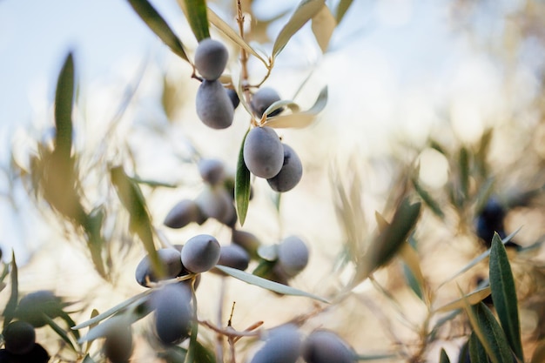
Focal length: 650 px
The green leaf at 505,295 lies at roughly 26.1 centimetres from the camera.
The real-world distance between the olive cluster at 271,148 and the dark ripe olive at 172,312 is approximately 7.5 centimetres.
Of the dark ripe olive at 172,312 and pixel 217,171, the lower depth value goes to the dark ripe olive at 172,312.
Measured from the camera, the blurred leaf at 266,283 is 26.2 centimetres away.
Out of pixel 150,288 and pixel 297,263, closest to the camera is pixel 150,288.
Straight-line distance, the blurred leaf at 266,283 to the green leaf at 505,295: 9.5 centimetres.
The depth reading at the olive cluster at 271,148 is 26.0 centimetres.
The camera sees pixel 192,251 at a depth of 26.3 centimetres.
